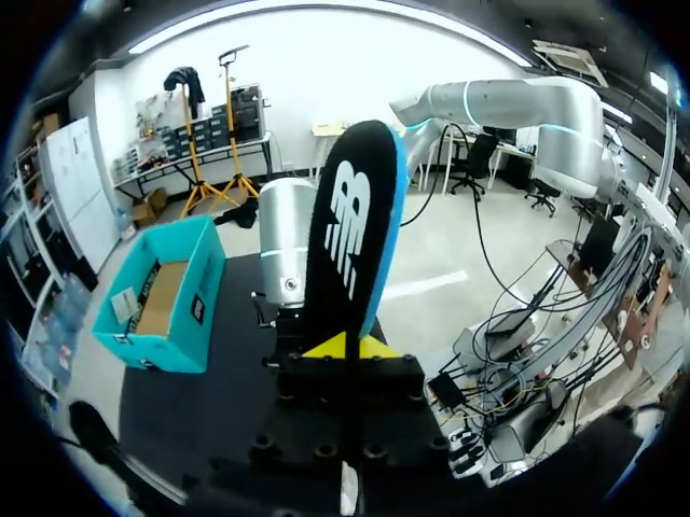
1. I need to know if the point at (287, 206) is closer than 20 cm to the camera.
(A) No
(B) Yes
(A) No
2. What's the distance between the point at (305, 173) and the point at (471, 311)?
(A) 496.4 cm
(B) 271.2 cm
(B) 271.2 cm
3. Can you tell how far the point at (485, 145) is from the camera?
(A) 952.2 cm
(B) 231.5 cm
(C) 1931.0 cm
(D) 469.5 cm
(B) 231.5 cm
